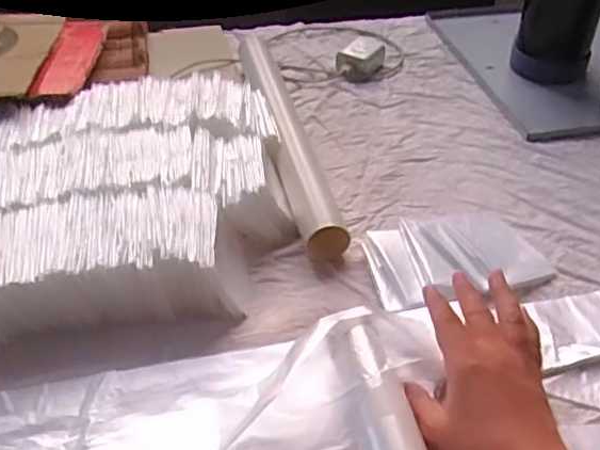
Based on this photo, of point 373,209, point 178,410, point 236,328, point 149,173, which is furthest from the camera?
point 373,209

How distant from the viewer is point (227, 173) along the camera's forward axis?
548 mm

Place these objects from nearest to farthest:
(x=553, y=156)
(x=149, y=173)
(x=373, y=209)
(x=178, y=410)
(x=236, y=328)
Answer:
(x=178, y=410), (x=236, y=328), (x=149, y=173), (x=373, y=209), (x=553, y=156)

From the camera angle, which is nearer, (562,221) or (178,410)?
(178,410)

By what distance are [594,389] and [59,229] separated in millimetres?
406

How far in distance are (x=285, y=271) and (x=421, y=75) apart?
0.387m

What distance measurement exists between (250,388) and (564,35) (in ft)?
1.907

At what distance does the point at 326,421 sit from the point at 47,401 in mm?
189

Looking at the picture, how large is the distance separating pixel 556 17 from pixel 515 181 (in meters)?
0.253

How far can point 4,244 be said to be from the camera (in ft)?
1.553

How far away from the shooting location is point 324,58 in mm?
834

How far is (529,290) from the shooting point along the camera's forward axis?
1.696ft

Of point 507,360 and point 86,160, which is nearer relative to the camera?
point 507,360

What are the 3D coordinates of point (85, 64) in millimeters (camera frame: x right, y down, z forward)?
(-232, -173, 691)

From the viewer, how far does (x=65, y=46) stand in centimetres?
72.3

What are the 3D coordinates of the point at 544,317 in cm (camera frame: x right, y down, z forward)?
(18.8, 7.1, 49.1)

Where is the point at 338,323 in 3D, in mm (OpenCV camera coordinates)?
(26, 67, 436)

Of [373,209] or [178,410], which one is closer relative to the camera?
[178,410]

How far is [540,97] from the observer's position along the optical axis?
2.476 ft

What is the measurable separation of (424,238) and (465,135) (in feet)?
0.674

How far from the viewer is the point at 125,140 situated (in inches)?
22.57

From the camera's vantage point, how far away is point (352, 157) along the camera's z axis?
2.181 feet

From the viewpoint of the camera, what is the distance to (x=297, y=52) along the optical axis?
84.4cm
